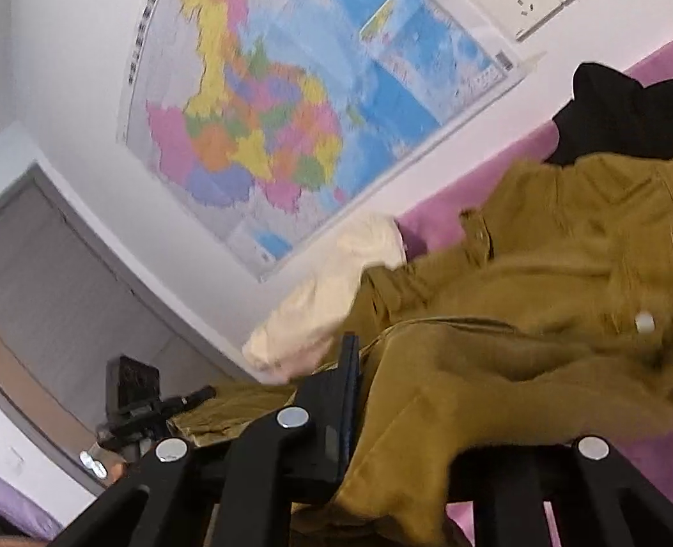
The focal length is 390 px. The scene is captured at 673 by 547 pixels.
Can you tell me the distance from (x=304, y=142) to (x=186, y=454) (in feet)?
2.452

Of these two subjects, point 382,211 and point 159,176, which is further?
point 159,176

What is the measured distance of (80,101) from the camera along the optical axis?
1000mm

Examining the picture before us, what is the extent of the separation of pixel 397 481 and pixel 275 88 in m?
0.734

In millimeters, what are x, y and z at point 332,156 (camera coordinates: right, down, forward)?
(-11, -230, 754)

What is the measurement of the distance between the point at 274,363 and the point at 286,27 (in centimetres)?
68.8

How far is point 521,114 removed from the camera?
0.511 m

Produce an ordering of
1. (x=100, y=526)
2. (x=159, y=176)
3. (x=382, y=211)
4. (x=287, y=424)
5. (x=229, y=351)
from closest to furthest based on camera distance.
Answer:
(x=100, y=526) < (x=287, y=424) < (x=382, y=211) < (x=159, y=176) < (x=229, y=351)

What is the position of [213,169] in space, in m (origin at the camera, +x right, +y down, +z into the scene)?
(-0.321, -0.263, 0.960)

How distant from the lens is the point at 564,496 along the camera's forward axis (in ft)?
0.207

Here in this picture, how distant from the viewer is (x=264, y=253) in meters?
1.165

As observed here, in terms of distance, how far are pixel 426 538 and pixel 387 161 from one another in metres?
0.694

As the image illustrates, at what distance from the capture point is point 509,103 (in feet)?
1.669

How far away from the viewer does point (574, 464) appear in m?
0.063

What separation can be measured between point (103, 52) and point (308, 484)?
1.132 metres

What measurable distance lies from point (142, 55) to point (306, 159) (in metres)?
0.492

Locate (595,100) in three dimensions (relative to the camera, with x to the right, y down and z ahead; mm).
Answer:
(296, -197, 350)

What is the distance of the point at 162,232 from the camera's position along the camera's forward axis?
1401 millimetres

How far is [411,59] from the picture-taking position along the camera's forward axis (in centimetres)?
52.6

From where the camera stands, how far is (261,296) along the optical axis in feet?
4.649

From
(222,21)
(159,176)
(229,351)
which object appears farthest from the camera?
(229,351)

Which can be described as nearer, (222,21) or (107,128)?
(222,21)
